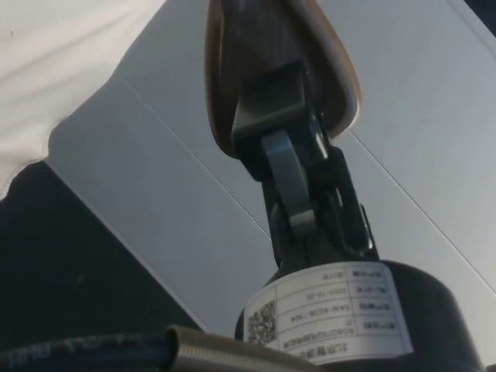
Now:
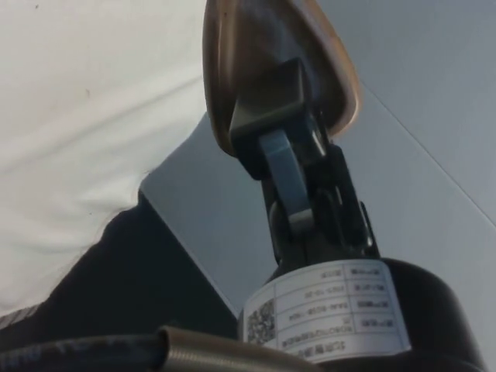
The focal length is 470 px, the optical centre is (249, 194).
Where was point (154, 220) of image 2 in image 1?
[47, 176]
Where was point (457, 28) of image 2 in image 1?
out of view
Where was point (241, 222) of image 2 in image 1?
[144, 173]
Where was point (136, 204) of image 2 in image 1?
[45, 156]
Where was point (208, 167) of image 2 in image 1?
[104, 117]
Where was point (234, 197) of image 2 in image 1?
[135, 148]
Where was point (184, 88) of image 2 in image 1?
[103, 32]
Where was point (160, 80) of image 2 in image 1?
[81, 22]
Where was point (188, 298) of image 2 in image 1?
[92, 253]
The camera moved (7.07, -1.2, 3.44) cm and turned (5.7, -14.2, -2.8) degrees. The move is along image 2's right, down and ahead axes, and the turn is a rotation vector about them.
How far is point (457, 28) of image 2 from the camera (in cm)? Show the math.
Match in image 1: out of view, so can't triangulate
Depth ≈ 113.9 cm
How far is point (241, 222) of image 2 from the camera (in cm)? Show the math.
Match in image 1: (144, 173)
Lens distortion: small
Corrected for the turn = (144, 173) rotated by (-5.7, 14.2, 2.8) degrees = (262, 218)
Parallax in x = 262 − 241 = 21 px
Pixels from centre = 262 − 249 = 13 px
Depth = (focal length × move right − pixels from centre × move ahead) ÷ parallax = (470 × 7.07 − 13 × 3.44) ÷ 21 = (3322.9 − 44.72) ÷ 21 = 3278.18 ÷ 21 = 156.1 cm
